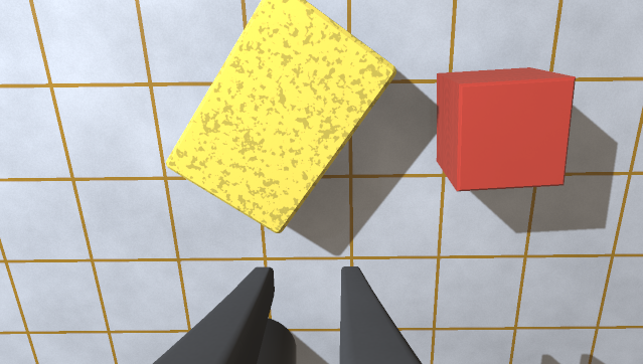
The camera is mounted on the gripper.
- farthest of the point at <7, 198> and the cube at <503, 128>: the point at <7, 198>
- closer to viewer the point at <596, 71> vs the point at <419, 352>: the point at <596, 71>
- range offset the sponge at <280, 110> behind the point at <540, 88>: 1.0 inches
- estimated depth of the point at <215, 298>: 11.1 inches
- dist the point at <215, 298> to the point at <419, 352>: 5.6 inches
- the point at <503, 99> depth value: 6.9 inches
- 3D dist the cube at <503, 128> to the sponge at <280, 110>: 4.1 inches
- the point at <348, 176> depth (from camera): 9.7 inches
